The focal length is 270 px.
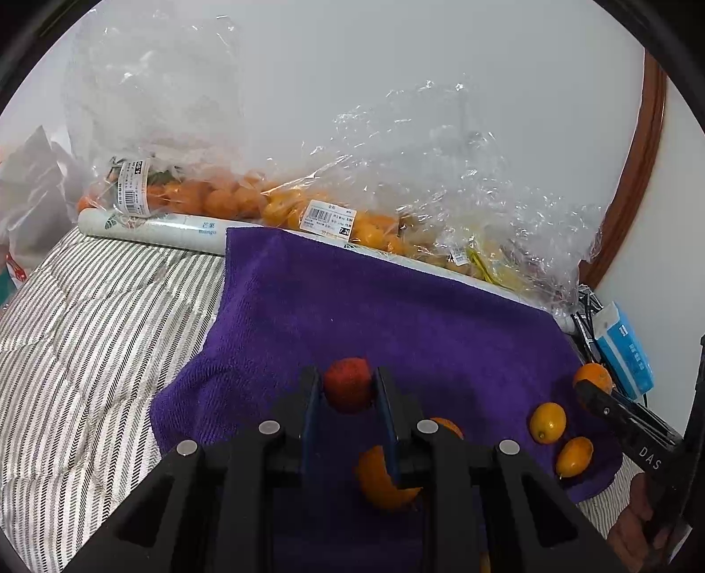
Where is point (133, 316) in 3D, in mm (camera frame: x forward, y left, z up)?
(149, 158, -19)

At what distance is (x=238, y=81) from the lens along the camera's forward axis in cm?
19.8

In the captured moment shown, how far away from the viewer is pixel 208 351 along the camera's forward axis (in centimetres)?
11.2

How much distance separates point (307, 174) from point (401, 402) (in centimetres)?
27.7

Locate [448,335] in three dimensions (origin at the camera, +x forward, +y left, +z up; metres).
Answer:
(0.231, -0.086, -0.043)

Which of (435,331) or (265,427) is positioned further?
(435,331)

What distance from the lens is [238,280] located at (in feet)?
0.559

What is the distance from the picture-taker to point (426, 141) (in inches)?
11.51

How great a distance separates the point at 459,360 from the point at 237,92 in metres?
0.331

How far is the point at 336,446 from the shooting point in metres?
0.117

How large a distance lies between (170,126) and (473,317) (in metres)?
0.347

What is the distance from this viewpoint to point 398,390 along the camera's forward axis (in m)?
0.098

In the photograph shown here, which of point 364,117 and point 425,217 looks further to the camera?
point 425,217

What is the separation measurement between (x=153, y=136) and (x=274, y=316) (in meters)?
0.206

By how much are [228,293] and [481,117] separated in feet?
1.188

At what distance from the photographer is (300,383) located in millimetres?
101

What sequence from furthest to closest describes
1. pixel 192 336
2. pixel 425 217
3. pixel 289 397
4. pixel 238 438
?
pixel 425 217
pixel 192 336
pixel 289 397
pixel 238 438

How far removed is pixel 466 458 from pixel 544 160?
45.8 centimetres

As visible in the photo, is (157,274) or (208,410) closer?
(208,410)

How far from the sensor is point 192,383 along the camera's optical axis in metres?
0.099

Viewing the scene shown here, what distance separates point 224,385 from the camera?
0.338 feet

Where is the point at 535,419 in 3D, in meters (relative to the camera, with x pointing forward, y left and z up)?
(0.158, -0.144, -0.100)

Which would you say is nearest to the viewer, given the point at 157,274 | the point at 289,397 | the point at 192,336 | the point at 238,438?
the point at 238,438
